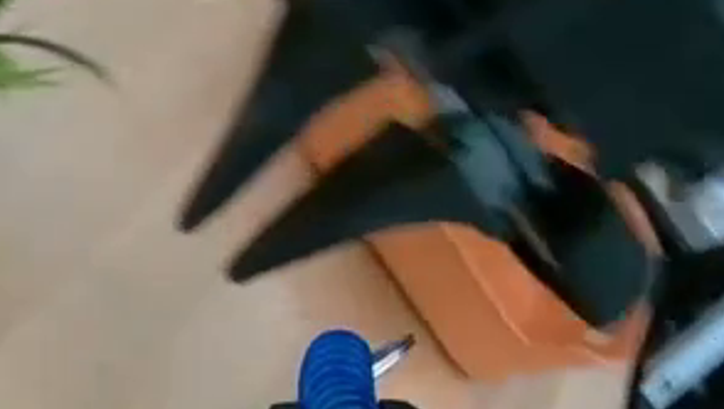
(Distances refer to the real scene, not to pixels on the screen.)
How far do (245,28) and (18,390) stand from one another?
0.243 metres

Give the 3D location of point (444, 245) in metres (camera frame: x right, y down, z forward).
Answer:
(0.038, 0.021, 0.398)

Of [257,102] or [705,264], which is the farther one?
[705,264]

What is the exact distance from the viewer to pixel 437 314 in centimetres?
42.0

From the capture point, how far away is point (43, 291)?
0.275 m

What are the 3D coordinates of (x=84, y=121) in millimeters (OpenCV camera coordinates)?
(-115, -35, 324)

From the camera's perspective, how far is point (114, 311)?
0.966ft

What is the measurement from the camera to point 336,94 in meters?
0.219

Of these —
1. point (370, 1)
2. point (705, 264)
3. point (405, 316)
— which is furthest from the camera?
point (705, 264)

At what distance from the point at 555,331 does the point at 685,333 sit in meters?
0.175

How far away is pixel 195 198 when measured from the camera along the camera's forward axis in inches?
9.07

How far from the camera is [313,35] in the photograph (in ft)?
0.695

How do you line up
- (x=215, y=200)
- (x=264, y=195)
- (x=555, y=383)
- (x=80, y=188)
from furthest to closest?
1. (x=555, y=383)
2. (x=264, y=195)
3. (x=80, y=188)
4. (x=215, y=200)

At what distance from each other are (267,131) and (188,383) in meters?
0.130

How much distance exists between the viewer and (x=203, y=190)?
229 mm

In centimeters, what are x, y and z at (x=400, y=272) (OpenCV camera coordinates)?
(1.9, 3.6, 42.2)

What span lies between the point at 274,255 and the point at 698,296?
1.604ft

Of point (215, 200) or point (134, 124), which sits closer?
point (215, 200)

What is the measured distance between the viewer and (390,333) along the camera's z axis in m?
0.413

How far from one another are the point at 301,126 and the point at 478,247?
29.9 centimetres

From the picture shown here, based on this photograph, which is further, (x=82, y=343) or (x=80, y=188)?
(x=80, y=188)

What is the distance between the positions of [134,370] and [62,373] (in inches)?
1.19

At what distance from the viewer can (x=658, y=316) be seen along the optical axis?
651mm
